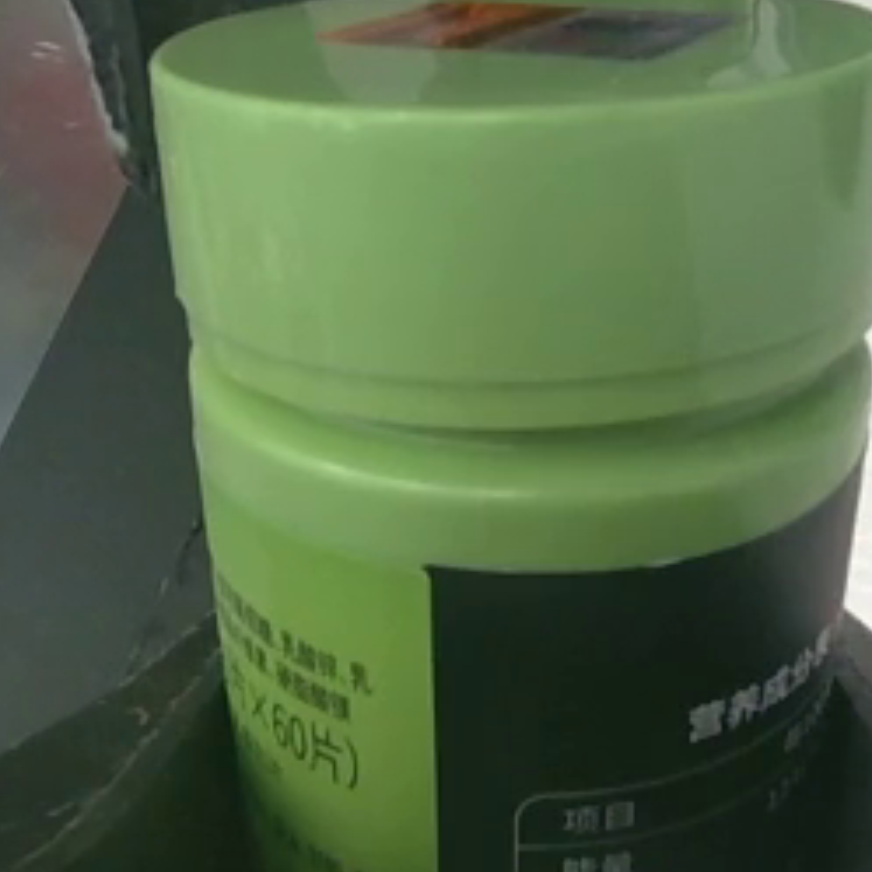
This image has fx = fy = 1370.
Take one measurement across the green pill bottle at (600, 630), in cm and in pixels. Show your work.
True size ≈ 4.5 cm
Edges: (222, 630), (835, 630)
Size in pixels = 835 − 222 = 613 px
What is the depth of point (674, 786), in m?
0.09
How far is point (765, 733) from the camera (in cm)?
9.8
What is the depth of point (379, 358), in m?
0.08
